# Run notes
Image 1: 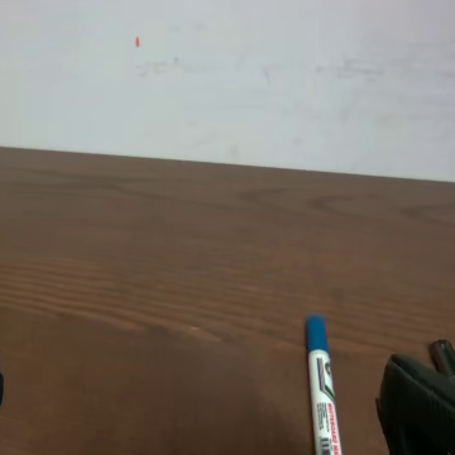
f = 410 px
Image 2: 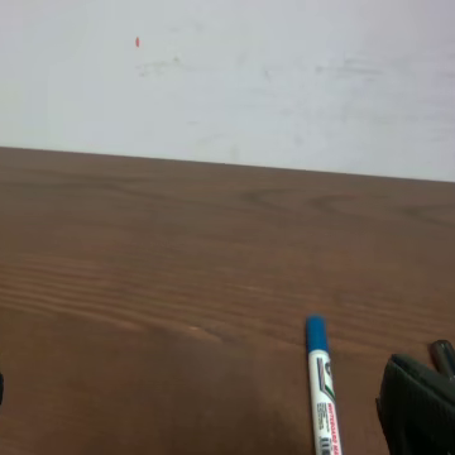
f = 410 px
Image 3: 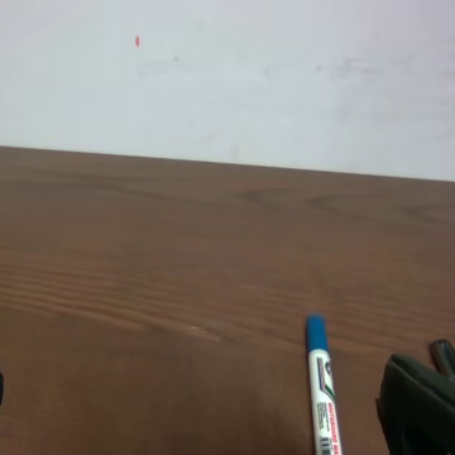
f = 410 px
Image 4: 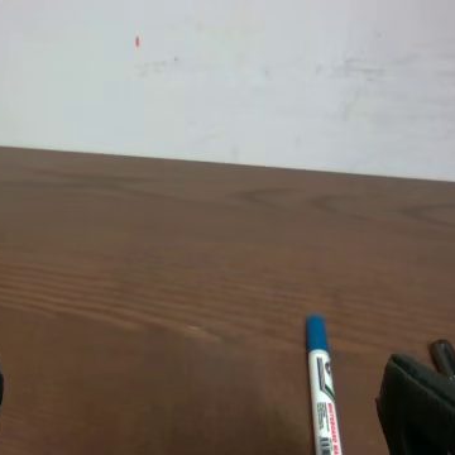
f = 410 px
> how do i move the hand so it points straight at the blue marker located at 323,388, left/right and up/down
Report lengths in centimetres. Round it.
The offset is 9cm right and 14cm down.
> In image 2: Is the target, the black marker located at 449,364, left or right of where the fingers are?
I'd say right.
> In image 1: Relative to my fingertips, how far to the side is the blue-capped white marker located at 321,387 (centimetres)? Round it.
Just about 9cm right.
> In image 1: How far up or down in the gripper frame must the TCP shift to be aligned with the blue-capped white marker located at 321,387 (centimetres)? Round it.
14cm down in the wrist view.
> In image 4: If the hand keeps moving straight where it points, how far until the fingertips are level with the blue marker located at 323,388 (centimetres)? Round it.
12cm.
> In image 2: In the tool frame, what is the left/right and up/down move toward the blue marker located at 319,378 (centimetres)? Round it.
9cm right and 14cm down in the end effector's frame.
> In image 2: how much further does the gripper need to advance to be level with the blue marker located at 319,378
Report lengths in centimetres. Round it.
Something like 13cm.
